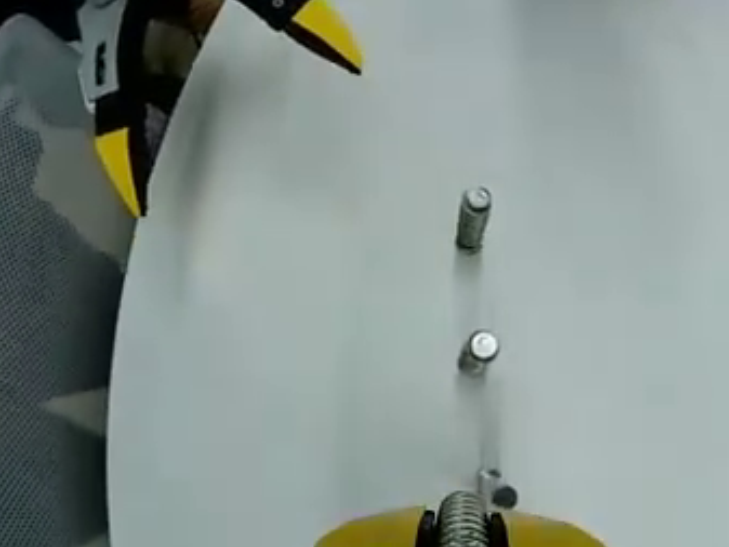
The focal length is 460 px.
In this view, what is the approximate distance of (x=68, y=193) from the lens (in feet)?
0.94

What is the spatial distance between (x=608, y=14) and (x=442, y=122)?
21.9 centimetres

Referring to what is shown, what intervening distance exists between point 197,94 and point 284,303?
0.687 feet

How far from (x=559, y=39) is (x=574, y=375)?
0.907 feet

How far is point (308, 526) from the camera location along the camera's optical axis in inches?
9.03

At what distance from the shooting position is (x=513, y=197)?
279 millimetres

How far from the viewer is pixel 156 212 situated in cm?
31.5

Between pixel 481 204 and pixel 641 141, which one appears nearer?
pixel 481 204

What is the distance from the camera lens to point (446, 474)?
0.752 ft

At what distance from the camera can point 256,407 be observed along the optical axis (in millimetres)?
257

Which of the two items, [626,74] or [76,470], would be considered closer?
[76,470]

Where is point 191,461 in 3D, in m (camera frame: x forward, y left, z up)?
(0.251, 0.110, -0.110)

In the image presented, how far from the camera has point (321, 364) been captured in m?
0.26

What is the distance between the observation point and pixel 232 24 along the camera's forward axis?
381 millimetres

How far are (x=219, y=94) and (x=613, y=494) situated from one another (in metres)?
0.40

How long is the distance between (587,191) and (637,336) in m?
0.10

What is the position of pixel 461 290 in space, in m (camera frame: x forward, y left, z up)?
(0.263, -0.057, -0.010)

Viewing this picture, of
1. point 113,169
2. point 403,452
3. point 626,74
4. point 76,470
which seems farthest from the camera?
point 626,74

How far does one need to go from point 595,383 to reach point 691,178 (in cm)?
17.6

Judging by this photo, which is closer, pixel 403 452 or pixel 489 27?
pixel 403 452

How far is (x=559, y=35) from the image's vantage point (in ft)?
1.07

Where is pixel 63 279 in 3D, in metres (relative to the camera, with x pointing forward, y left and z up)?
(0.284, 0.223, 0.001)

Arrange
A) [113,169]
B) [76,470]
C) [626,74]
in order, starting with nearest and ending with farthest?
[113,169] → [76,470] → [626,74]
